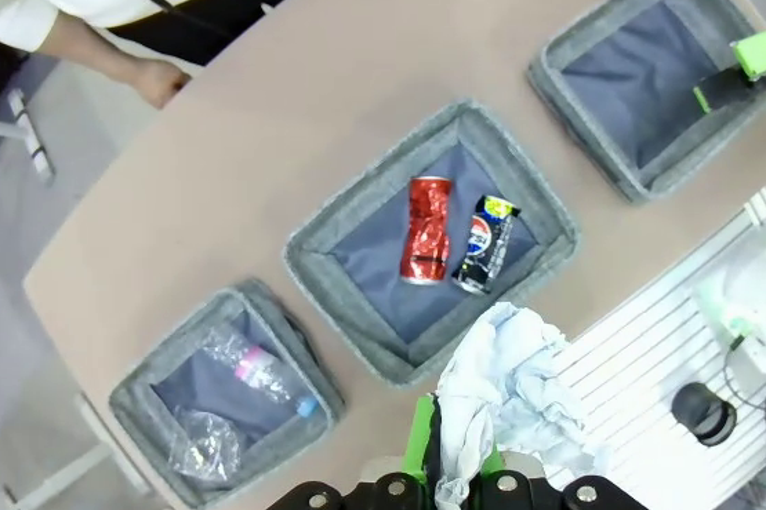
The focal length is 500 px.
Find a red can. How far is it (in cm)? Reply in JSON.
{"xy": [423, 266], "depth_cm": 57.4}
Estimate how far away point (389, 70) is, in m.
0.589
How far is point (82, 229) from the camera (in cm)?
64.2
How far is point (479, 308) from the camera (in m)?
0.619
